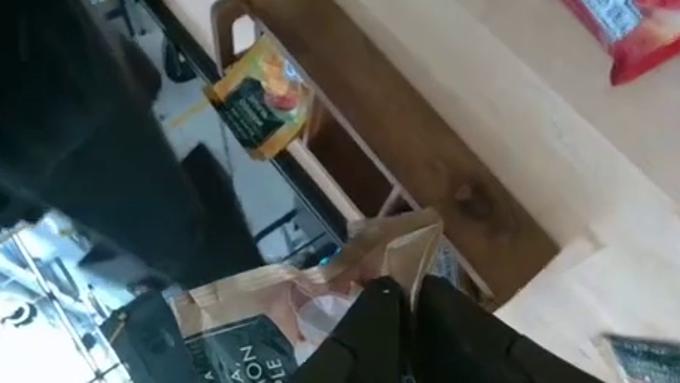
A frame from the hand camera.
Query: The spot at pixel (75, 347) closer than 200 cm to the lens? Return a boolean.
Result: False
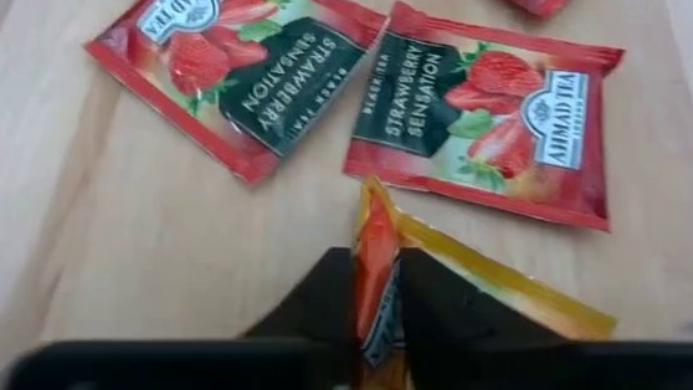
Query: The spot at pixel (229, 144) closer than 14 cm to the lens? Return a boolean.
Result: True
